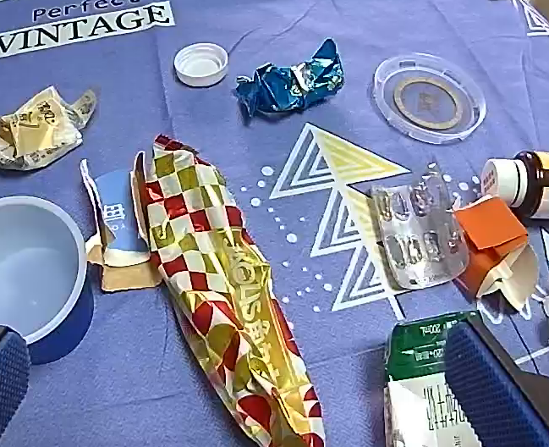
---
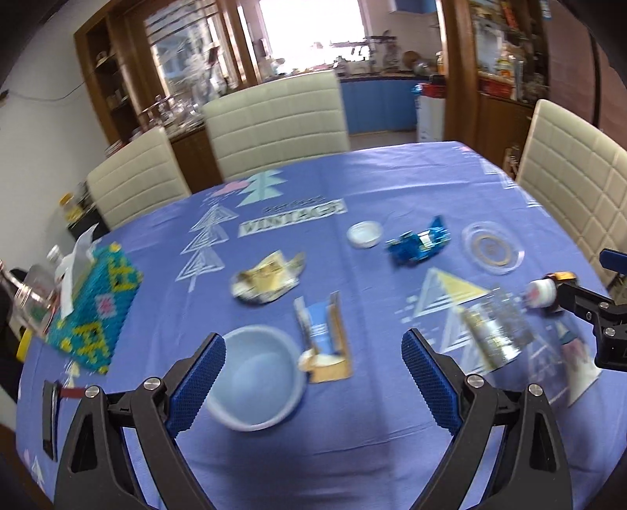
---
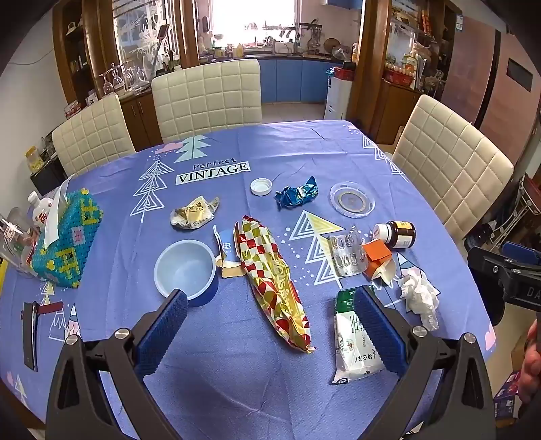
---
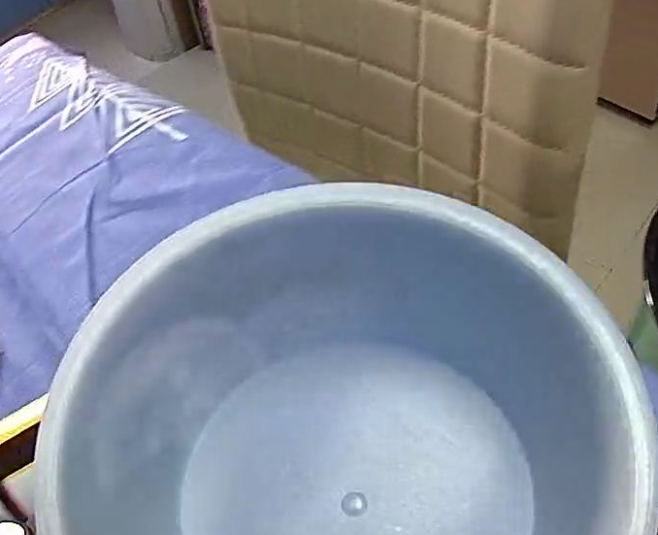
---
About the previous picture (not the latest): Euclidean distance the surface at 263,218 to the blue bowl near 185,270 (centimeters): 15.5
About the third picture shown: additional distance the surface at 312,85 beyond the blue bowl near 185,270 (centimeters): 224.3
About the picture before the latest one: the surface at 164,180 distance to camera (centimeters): 43.0
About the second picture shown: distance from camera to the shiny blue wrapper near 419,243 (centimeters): 25.2
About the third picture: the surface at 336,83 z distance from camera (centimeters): 161.1
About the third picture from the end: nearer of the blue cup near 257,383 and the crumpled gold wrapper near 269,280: blue cup
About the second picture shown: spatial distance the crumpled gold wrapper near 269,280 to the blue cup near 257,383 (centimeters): 11.5
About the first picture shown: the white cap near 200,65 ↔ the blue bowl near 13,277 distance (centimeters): 20.8
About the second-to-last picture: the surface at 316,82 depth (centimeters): 249.4
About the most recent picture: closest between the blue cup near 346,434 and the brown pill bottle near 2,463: blue cup
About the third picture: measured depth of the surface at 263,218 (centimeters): 35.5
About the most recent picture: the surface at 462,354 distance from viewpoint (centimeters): 9.9
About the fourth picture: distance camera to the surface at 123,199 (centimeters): 31.4
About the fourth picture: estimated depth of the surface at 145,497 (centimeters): 9.0
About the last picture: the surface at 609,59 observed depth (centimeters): 137.1
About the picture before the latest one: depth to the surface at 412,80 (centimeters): 113.8
